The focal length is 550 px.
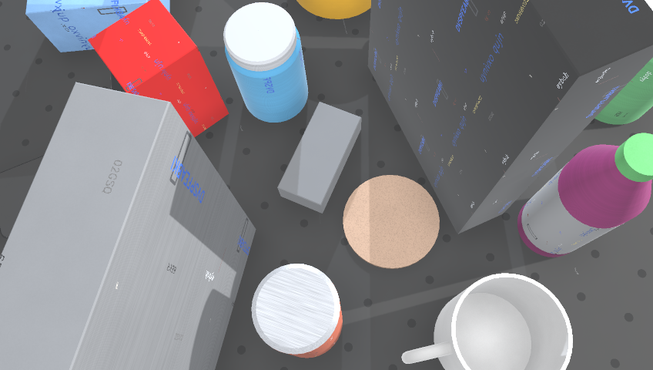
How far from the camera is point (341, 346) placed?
0.513 meters

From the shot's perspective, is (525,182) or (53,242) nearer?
(53,242)

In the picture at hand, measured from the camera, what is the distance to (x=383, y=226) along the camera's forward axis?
54.4 centimetres

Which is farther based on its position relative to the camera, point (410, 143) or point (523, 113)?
point (410, 143)

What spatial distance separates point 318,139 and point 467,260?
18.7 cm

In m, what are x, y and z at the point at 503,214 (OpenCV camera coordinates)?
(0.176, 0.029, 0.546)

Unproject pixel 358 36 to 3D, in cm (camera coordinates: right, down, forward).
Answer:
(3.6, -16.6, 61.9)

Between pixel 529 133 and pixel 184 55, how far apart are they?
0.294 metres

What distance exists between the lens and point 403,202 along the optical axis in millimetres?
551

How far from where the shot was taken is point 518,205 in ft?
1.801

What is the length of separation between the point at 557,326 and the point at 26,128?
562 mm

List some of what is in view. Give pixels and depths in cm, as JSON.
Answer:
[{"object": "mug", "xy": [500, 328], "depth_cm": 50.8}, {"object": "can", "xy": [297, 311], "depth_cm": 40.5}, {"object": "block", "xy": [320, 157], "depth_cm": 54.2}, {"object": "box", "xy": [161, 64], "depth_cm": 46.7}]

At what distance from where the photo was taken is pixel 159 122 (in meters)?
0.287

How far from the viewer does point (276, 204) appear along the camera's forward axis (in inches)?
22.05

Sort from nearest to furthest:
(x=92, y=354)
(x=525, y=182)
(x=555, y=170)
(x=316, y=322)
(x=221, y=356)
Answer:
1. (x=92, y=354)
2. (x=316, y=322)
3. (x=525, y=182)
4. (x=221, y=356)
5. (x=555, y=170)

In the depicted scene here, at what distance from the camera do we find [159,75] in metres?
0.469

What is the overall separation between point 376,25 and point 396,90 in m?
0.065

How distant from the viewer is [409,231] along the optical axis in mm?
541
